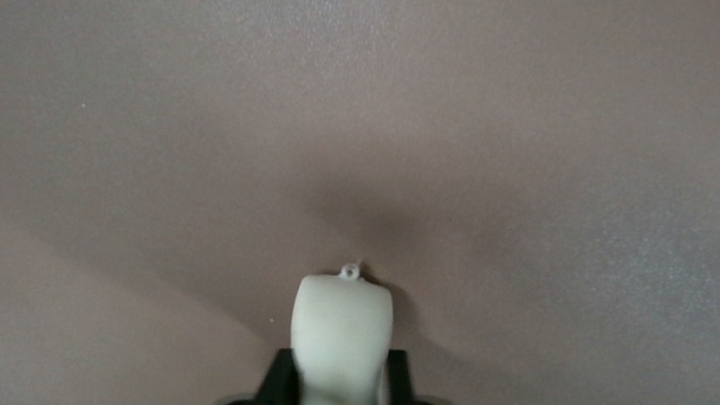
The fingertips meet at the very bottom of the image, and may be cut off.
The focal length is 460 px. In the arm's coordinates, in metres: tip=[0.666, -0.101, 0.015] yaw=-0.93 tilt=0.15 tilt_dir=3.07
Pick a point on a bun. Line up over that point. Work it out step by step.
Bun: pixel (341, 367)
Where the gripper would land: (340, 394)
Gap right in the picture ≈ 0.002 m
Gap up in the picture ≈ 0.018 m
Picture right, in the arm's axes = (cos(yaw), sin(yaw)) = (cos(-0.93), sin(-0.93)) = (0.598, -0.802)
Picture up, in the arm's axes = (-sin(yaw), cos(yaw)) = (0.802, 0.598)
Move = gap right · picture right + gap up · picture up = 0.002 · (0.598, -0.802) + 0.018 · (0.802, 0.598) = (0.016, 0.009) m
Target = tip + move = (0.666, -0.101) + (0.016, 0.009) = (0.682, -0.092) m
Length of the move = √(0.016² + 0.009²) = 0.018 m
Lined up before the move (within 0.02 m)? 0.018 < 0.02, so yes
